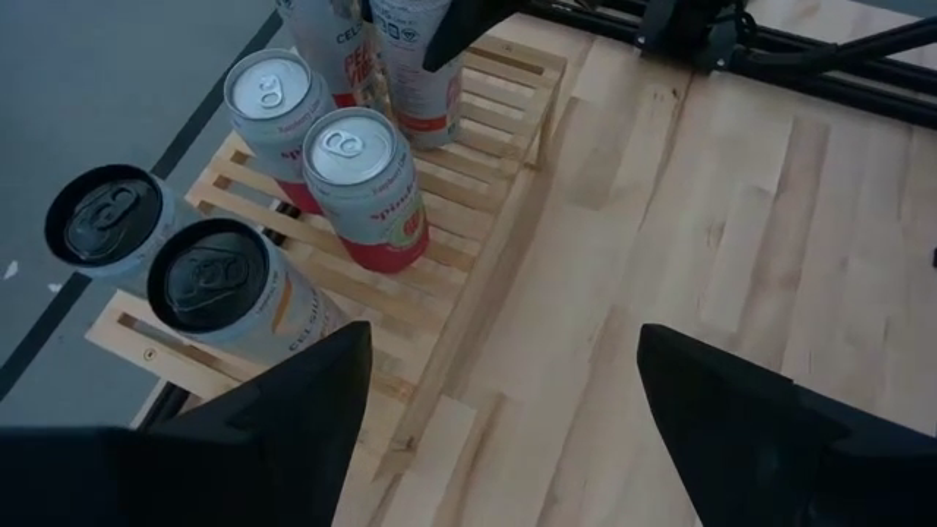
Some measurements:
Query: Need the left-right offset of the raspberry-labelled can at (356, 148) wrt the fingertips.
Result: I need to move sideways to line up with the raspberry-labelled can at (356, 148), and the move is 76mm left.
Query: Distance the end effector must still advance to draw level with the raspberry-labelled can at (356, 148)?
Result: Depth-wise, along the approach, the raspberry-labelled can at (356, 148) lies in front of the fingers by 178mm.
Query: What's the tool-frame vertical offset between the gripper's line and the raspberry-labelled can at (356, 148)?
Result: For the arm to point straight at the raspberry-labelled can at (356, 148), its up/down shift in the gripper's own frame is 27mm up.
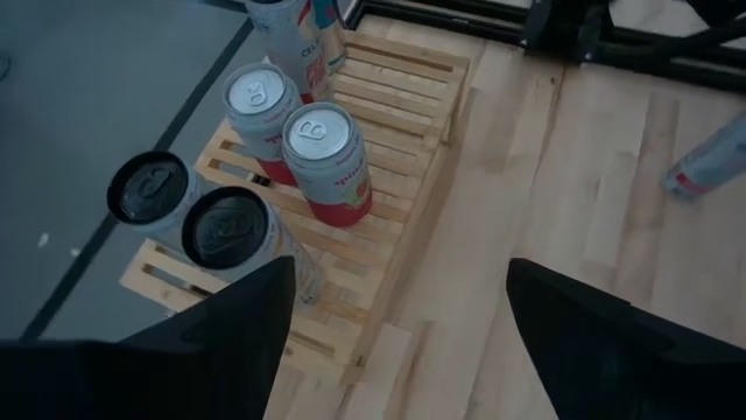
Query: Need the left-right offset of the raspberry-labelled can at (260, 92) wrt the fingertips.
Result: I need to move sideways to line up with the raspberry-labelled can at (260, 92), and the move is 107mm left.
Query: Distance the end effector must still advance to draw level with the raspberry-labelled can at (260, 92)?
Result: Depth-wise, along the approach, the raspberry-labelled can at (260, 92) lies in front of the fingers by 231mm.
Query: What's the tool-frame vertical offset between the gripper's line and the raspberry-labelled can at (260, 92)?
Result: For the arm to point straight at the raspberry-labelled can at (260, 92), its up/down shift in the gripper's own frame is 43mm up.
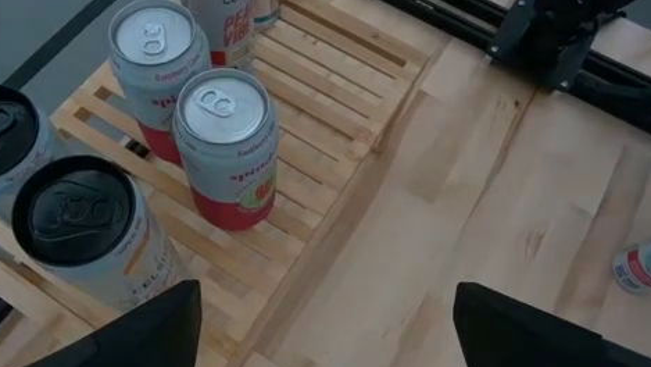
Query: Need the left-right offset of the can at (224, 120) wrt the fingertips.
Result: I need to move sideways to line up with the can at (224, 120), and the move is 51mm left.
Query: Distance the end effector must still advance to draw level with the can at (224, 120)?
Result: Depth-wise, along the approach, the can at (224, 120) lies in front of the fingers by 170mm.
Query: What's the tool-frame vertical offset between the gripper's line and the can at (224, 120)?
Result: For the arm to point straight at the can at (224, 120), its up/down shift in the gripper's own frame is 25mm up.
